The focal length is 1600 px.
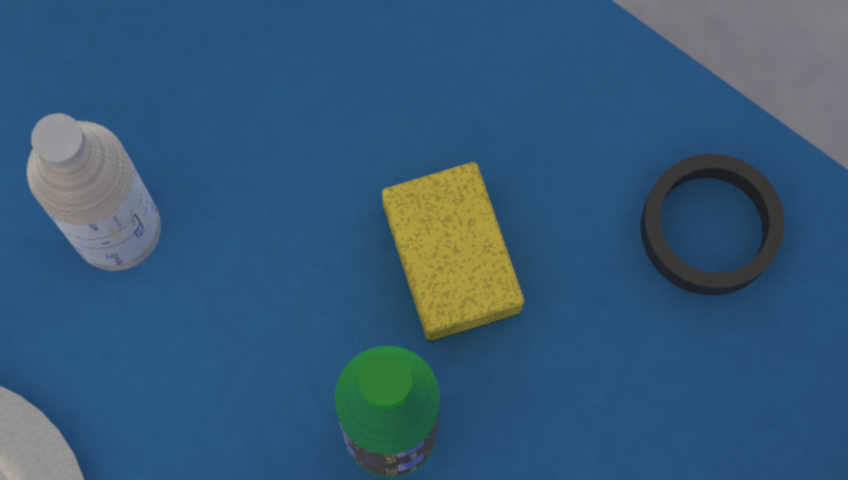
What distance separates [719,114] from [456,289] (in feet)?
0.79

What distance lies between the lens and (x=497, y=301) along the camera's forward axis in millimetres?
1083

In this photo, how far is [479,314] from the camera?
42.55 inches

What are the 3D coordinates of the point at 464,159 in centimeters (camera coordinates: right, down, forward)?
(2.9, -5.8, 114.8)

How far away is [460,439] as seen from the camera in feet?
3.59

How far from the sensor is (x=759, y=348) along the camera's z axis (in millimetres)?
1112

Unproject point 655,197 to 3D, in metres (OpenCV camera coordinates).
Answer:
(0.161, -0.030, 1.116)

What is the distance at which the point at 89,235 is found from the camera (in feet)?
3.40

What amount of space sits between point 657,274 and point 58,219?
41.3 centimetres

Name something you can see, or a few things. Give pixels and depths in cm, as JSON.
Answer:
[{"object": "sponge", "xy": [452, 252], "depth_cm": 109.2}]

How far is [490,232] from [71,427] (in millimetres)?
316

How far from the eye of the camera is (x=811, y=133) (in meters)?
1.50

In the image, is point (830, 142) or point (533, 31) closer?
point (533, 31)

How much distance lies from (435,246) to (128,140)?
0.786 feet

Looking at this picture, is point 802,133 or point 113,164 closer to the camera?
point 113,164

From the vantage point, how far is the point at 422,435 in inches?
37.60

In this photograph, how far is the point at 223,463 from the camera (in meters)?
1.09
